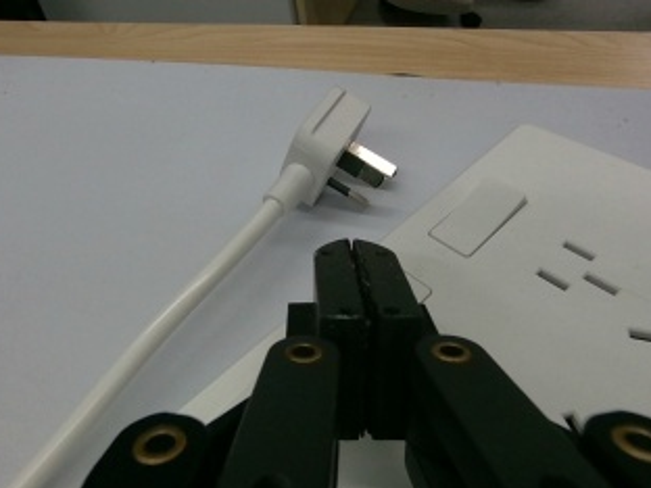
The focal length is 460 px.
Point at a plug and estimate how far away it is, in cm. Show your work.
Pixel: (326, 151)
Endpoints: (306, 123), (363, 180)
Size in pixels = √((363 − 306)² + (180 − 123)²) = 81 px
True size ≈ 2.9 cm
Depth = focal length × true size / size in pixels = 460 × 2.9 / 81 = 16.5 cm
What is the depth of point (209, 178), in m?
0.200
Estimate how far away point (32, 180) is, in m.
0.218
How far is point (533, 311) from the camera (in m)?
0.110
